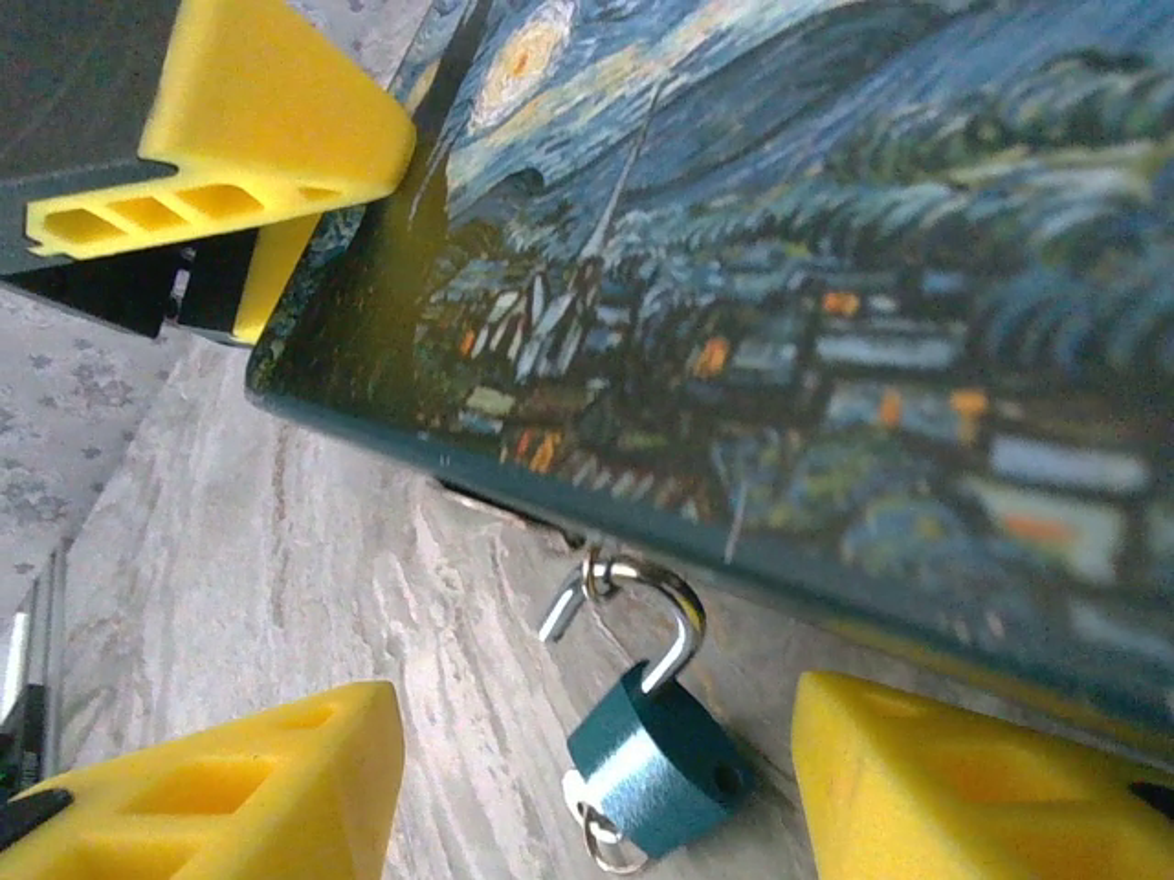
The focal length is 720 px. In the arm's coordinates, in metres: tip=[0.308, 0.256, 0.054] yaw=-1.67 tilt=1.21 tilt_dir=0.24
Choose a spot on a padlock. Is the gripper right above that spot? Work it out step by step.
Padlock: at (666, 774)
Going straight down, the gripper lands at: (713, 747)
Offset right in the picture ≈ -0.006 m
Offset up in the picture ≈ -0.005 m
Picture right, in the arm's axes = (cos(yaw), sin(yaw)) = (cos(-1.67), sin(-1.67)) = (-0.099, -0.995)
Picture up, in the arm's axes = (-sin(yaw), cos(yaw)) = (0.995, -0.099)
Move = offset right × picture right + offset up × picture up = -0.006 × (-0.099, -0.995) + (-0.005) × (0.995, -0.099) = (-0.004, 0.006) m
Goal = tip + move = (0.308, 0.256) + (-0.004, 0.006) = (0.304, 0.262) m
Distance to move = √((-0.004)² + 0.006²) = 0.007 m
Lined up (within 0.02 m)? 0.007 < 0.02, so yes
